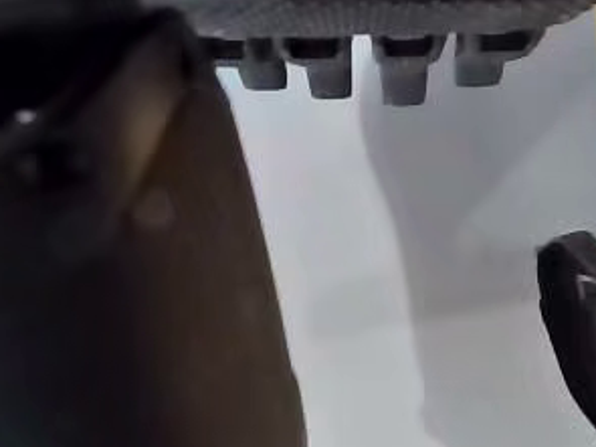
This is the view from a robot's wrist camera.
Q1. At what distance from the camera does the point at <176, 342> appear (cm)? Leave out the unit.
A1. 5.4

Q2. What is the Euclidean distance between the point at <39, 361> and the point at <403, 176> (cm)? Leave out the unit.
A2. 11.3

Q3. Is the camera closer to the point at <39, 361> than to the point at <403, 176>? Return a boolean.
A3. true

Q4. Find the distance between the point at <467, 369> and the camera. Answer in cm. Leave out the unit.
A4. 16.0

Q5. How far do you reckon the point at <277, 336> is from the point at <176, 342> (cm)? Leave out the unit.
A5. 1.7

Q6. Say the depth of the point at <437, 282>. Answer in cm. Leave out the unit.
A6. 15.5

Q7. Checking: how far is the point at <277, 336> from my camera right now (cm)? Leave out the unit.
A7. 7.0

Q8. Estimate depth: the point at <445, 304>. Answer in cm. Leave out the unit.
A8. 15.6

